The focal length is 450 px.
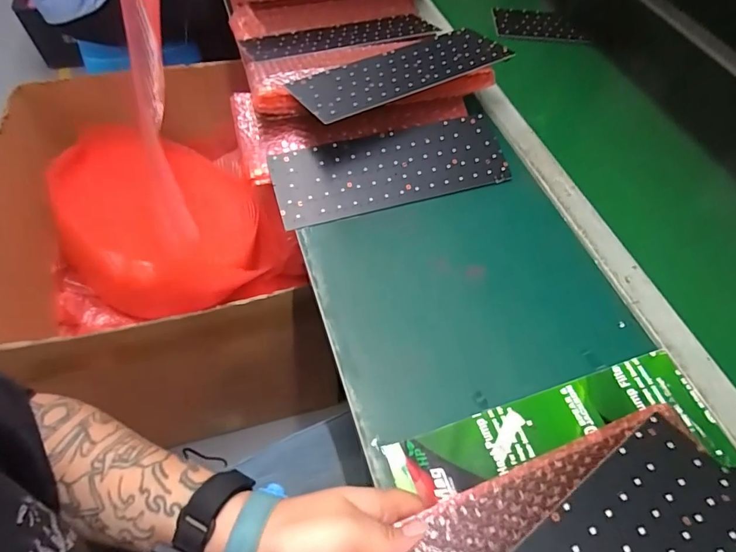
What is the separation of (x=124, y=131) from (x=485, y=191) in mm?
765

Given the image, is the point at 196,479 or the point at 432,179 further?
the point at 432,179

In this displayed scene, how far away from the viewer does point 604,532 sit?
28.8 centimetres

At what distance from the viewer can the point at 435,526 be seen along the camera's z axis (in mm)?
309

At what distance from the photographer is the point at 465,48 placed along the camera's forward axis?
57.4 cm

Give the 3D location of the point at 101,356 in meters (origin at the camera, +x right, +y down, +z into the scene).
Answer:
(-0.383, 0.116, 0.641)

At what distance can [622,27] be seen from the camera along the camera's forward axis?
3.227ft

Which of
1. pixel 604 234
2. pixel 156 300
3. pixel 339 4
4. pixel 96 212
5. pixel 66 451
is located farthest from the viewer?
pixel 96 212

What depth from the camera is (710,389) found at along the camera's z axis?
1.352ft

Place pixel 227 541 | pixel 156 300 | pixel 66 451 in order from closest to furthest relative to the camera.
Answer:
pixel 227 541 < pixel 66 451 < pixel 156 300

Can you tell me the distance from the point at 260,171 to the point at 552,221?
0.34 m

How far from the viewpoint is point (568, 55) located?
1.06 metres

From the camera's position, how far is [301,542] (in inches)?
10.58

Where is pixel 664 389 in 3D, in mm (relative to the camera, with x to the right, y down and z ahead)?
(273, 104, 410)

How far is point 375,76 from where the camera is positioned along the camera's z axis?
52.5cm

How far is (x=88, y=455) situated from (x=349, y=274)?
0.30 meters

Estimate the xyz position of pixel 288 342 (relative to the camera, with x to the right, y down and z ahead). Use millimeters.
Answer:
(-133, 112, 749)

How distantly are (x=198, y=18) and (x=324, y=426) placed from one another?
3.622 ft

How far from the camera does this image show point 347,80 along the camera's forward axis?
524 millimetres

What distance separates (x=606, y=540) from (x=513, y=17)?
827 millimetres

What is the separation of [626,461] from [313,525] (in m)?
0.23

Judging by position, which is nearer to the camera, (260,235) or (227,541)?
(227,541)

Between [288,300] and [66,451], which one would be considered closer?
[66,451]
